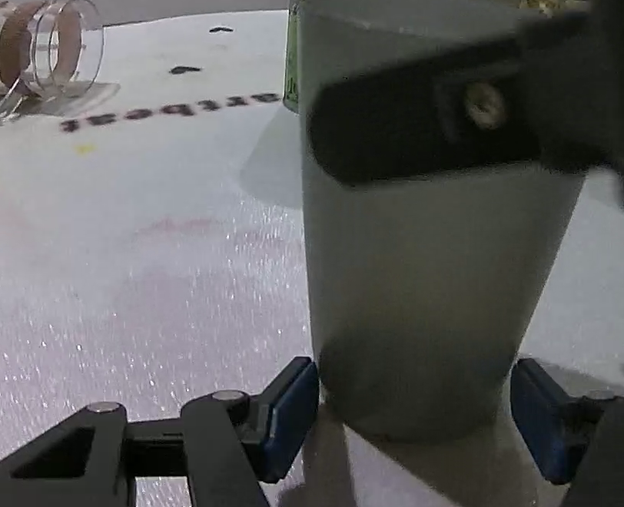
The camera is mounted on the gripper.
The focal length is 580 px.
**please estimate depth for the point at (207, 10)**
48.2 in

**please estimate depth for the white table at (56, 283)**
8.4 in

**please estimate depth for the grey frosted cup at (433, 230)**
4.1 in

